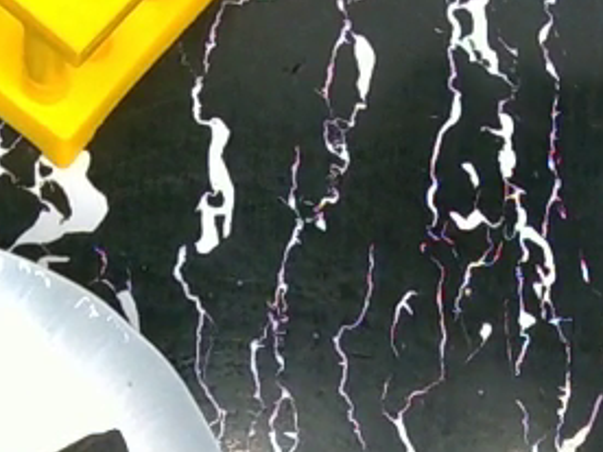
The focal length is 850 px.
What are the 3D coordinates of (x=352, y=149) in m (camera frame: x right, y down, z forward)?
(0.021, -0.030, 0.355)

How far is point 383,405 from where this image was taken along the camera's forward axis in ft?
1.099

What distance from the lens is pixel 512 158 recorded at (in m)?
0.378

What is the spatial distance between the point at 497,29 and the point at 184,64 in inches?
5.61

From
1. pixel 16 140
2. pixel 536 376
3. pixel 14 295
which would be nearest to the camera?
pixel 14 295

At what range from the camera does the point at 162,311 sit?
31.8cm

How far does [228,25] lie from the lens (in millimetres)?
350

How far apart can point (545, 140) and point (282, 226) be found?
0.132 m

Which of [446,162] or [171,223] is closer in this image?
[171,223]

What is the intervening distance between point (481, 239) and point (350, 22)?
0.345 ft

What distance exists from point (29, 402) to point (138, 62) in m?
0.126

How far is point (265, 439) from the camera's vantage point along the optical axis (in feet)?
1.043

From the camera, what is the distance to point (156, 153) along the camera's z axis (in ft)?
1.082

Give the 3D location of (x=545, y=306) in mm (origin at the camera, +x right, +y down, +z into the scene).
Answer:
(107, 35, 367)

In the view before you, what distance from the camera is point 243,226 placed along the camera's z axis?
1.096 ft

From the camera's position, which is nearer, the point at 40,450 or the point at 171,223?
the point at 40,450

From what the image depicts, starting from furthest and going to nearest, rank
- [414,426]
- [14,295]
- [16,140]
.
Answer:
[414,426] > [16,140] > [14,295]

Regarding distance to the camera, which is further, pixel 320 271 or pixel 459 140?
pixel 459 140

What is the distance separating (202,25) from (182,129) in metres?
0.043

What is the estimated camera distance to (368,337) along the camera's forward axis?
0.339 meters

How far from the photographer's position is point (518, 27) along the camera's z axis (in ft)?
1.291

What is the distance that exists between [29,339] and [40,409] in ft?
0.075

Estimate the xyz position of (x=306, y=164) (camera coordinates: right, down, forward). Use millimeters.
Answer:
(3, -24, 347)
